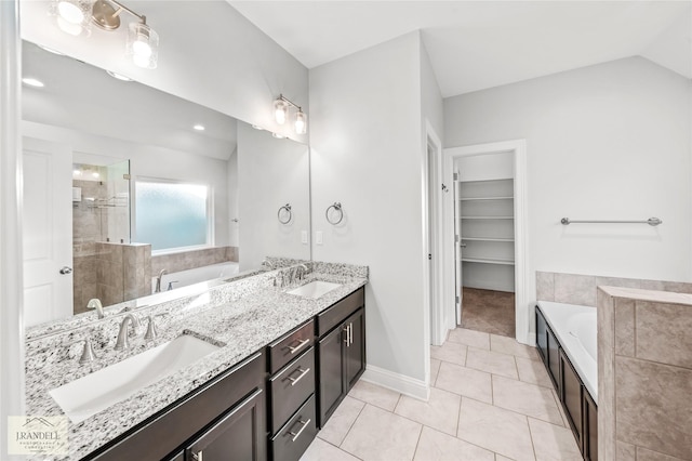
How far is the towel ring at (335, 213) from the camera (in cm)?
234.4
